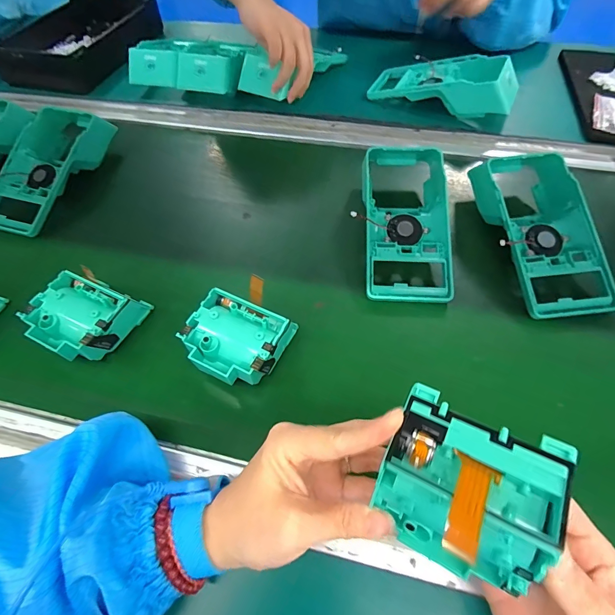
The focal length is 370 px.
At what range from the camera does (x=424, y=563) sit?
0.24 meters

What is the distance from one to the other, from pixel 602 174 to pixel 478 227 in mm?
184

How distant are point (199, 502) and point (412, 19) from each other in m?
0.75

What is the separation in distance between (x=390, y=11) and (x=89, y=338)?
0.68 meters

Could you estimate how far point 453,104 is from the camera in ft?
1.58

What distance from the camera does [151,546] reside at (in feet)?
0.66

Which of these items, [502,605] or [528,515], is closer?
[528,515]

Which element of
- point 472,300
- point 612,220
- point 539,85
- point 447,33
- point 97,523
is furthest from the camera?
point 539,85

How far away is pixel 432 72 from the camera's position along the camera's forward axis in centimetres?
52.5

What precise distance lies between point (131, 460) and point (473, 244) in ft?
1.20

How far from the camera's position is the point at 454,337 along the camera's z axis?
1.119 feet

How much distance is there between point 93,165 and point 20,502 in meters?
0.41

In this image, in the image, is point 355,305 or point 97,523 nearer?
point 97,523

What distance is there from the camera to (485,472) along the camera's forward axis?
0.17 metres

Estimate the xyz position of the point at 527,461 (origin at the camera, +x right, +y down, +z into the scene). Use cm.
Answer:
(9.6, 6.8, 16.8)

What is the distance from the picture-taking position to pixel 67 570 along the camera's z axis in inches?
6.92

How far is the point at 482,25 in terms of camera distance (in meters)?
0.57

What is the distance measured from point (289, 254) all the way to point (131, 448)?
0.24 m

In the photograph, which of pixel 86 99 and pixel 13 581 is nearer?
pixel 13 581

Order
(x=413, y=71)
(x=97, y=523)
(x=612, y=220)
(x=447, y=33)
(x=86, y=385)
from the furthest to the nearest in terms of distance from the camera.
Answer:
(x=447, y=33) > (x=413, y=71) > (x=612, y=220) > (x=86, y=385) > (x=97, y=523)

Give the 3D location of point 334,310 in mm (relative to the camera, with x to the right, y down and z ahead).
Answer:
(25, 2, 356)

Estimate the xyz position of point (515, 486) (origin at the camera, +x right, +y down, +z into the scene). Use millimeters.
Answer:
(92, 80, 171)

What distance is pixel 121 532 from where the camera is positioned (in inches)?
8.14
